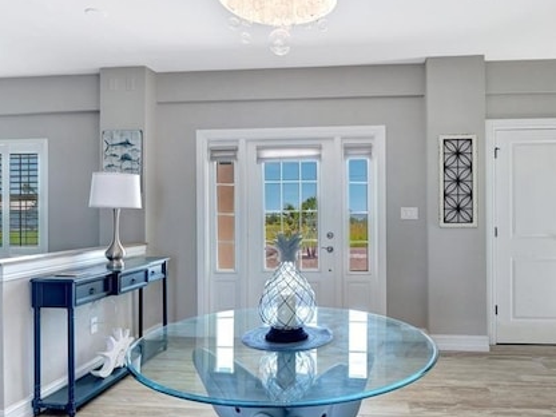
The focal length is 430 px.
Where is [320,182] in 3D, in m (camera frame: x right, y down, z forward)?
(0.42, -0.25, 4.12)

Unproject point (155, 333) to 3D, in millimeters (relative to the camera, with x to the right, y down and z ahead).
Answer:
(-574, 597, 2091)

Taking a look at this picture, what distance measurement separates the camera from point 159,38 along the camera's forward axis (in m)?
3.53

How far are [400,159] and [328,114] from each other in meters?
0.82

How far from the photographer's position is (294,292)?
1.79 m

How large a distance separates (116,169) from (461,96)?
10.8ft

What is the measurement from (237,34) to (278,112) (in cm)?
95

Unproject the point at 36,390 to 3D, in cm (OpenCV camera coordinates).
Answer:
(-145, 111, 273)

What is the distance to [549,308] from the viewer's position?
368 cm

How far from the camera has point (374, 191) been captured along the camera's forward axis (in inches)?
158

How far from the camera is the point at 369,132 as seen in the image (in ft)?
13.1

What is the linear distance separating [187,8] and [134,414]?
8.72ft

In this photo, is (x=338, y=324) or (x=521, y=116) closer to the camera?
(x=338, y=324)

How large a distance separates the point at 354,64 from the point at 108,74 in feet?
7.73

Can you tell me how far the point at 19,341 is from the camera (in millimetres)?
2693

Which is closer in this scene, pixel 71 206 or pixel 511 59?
pixel 511 59

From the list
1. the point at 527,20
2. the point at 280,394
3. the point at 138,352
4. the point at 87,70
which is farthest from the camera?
the point at 87,70

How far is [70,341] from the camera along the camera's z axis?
273 cm

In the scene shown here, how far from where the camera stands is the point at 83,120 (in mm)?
4620

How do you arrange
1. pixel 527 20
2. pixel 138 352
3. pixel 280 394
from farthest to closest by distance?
1. pixel 527 20
2. pixel 138 352
3. pixel 280 394

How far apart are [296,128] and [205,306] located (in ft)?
6.44

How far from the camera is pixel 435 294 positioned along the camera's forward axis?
12.2 feet
